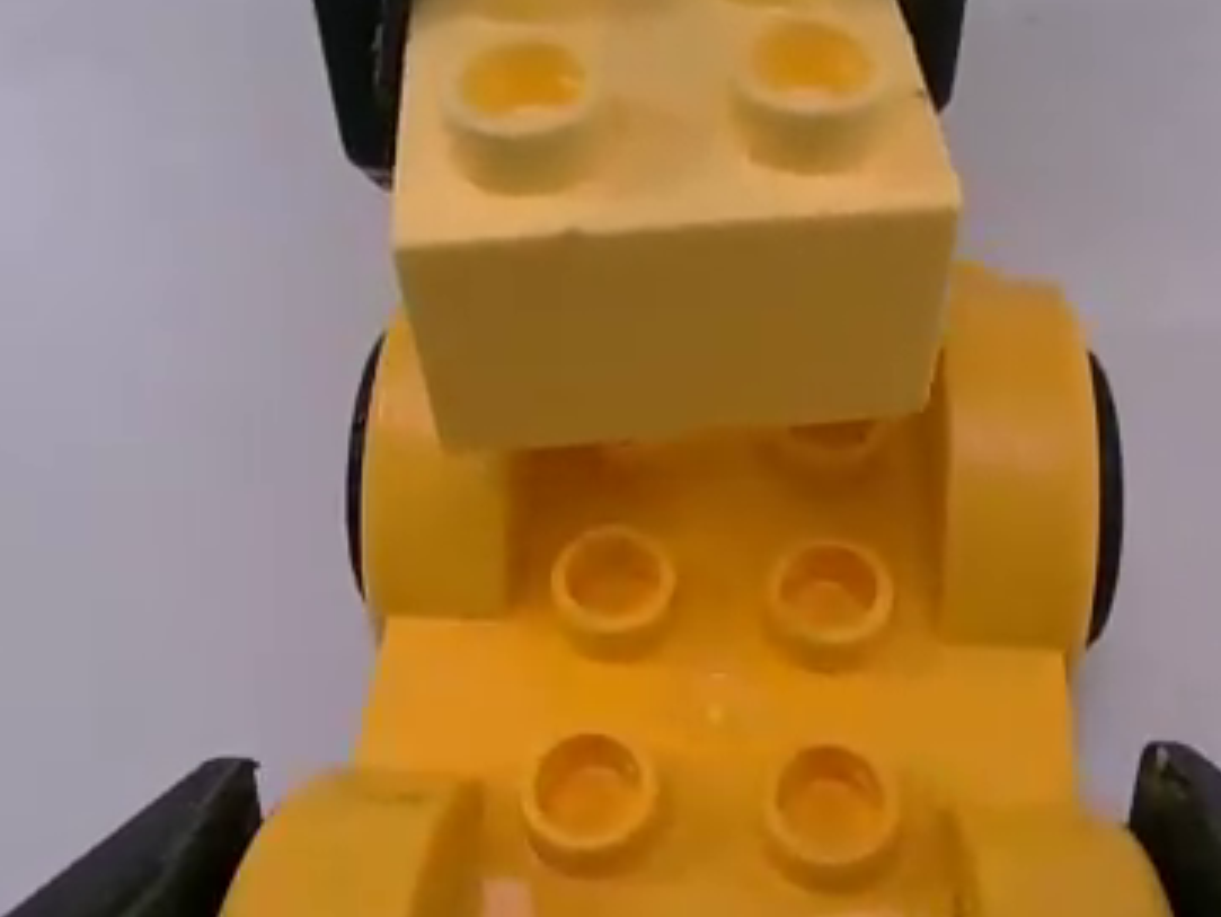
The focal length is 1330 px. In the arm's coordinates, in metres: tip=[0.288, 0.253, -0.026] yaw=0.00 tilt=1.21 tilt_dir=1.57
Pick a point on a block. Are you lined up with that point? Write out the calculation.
Block: pixel (674, 184)
Spot straight below the gripper: (700, 830)
Offset right in the picture ≈ -0.001 m
Offset up in the picture ≈ 0.021 m
Picture right, in the arm's axes = (cos(yaw), sin(yaw)) = (cos(0.00), sin(0.00)) = (1.000, 0.000)
Picture up, in the arm's axes = (-sin(yaw), cos(yaw)) = (0.000, 1.000)
Move = offset right × picture right + offset up × picture up = -0.001 × (1.000, 0.000) + 0.021 × (0.000, 1.000) = (-0.001, 0.021) m
Goal = tip + move = (0.288, 0.253) + (-0.001, 0.021) = (0.287, 0.274) m
Length of the move = √((-0.001)² + 0.021²) = 0.021 m
Lined up (within 0.02 m)? 0.021 ≥ 0.02, so no
